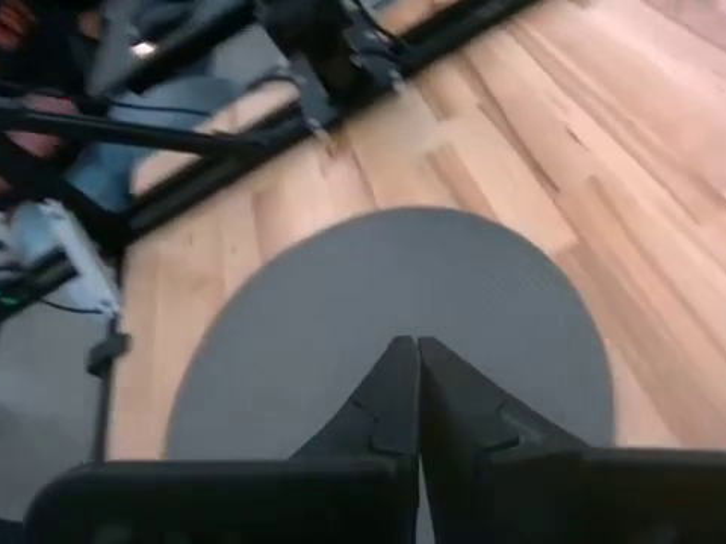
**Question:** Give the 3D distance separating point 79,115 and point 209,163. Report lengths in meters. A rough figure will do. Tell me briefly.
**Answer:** Point 79,115 and point 209,163 are 0.16 meters apart.

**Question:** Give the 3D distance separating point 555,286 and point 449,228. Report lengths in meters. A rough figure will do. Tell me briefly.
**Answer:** Point 555,286 and point 449,228 are 0.11 meters apart.

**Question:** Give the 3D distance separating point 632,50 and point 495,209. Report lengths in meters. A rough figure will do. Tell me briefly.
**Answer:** Point 632,50 and point 495,209 are 0.20 meters apart.

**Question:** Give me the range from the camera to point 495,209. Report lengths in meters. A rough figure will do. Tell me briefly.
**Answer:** The scene depth at point 495,209 is 0.42 meters.

